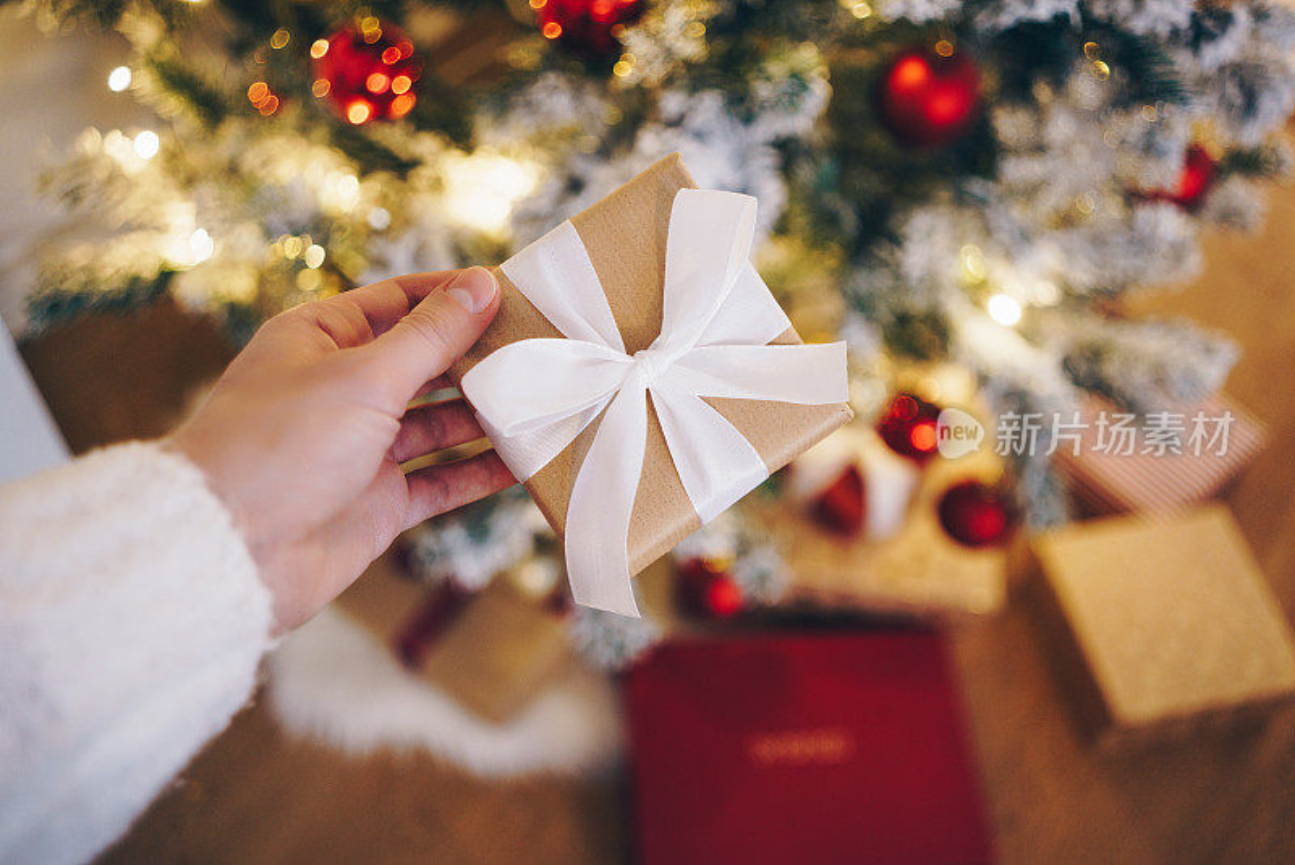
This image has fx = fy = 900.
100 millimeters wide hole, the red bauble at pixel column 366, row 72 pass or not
yes
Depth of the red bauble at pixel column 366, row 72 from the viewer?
approximately 484 millimeters
